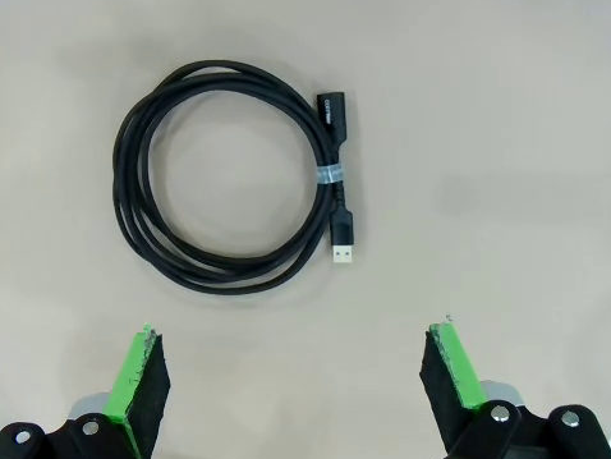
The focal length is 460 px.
[INFO] the surface at (439,303) depth value: 0.31 meters
[INFO] distance between the surface at (283,197) and the surface at (110,37): 0.17 meters
[INFO] viewer distance to the surface at (463,122): 0.29 meters
